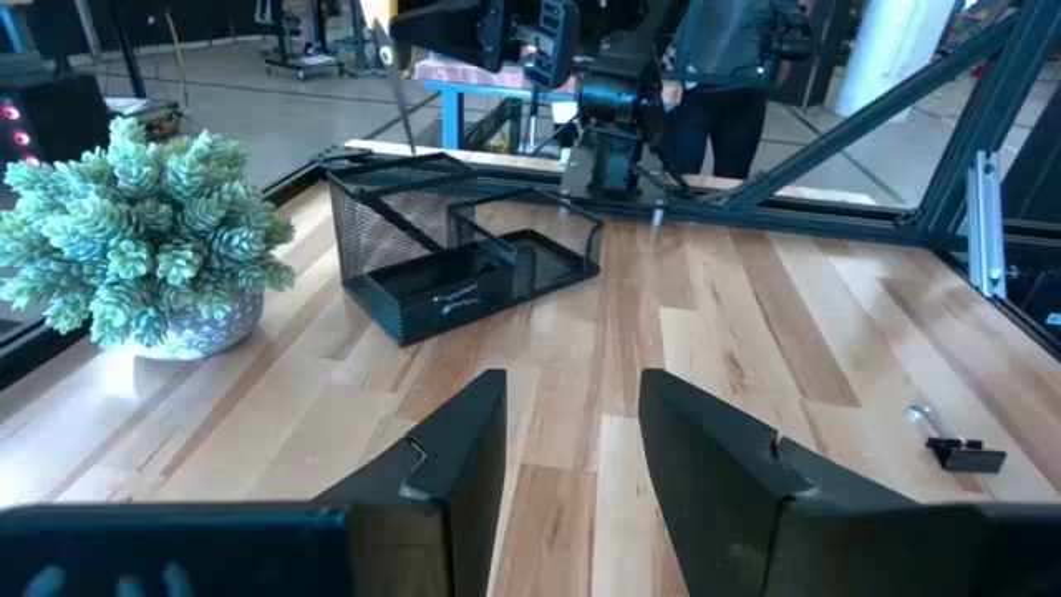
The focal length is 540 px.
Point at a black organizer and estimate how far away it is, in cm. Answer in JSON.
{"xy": [455, 251], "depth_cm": 45.9}
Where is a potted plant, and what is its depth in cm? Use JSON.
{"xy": [141, 231], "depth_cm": 28.7}
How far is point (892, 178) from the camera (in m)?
3.15
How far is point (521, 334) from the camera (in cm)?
41.3
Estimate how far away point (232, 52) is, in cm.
544.8
